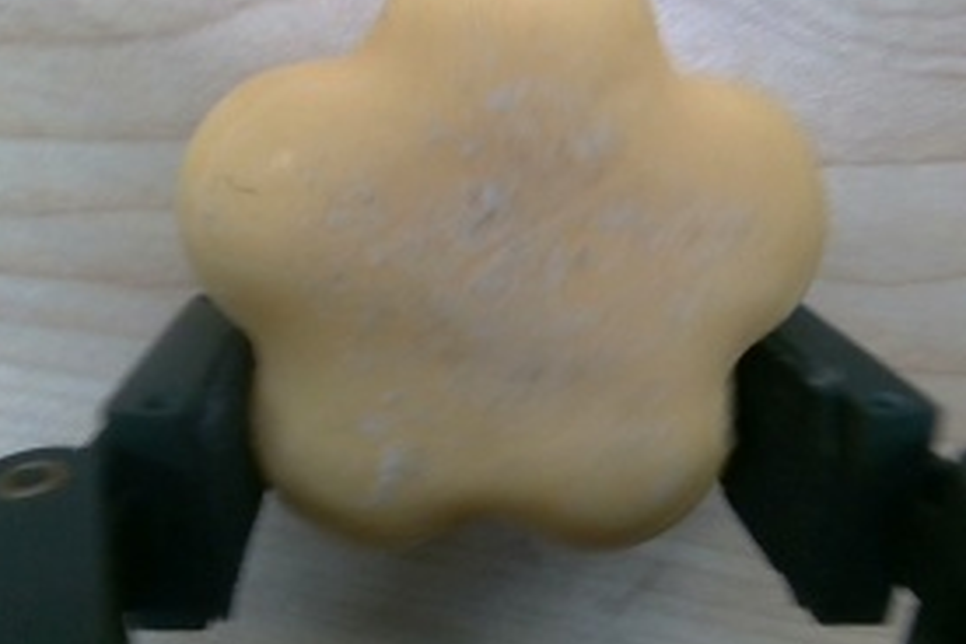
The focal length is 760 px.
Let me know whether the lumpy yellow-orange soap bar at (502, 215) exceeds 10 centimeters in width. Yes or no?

No.

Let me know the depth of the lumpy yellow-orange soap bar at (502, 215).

About 68 millimeters.

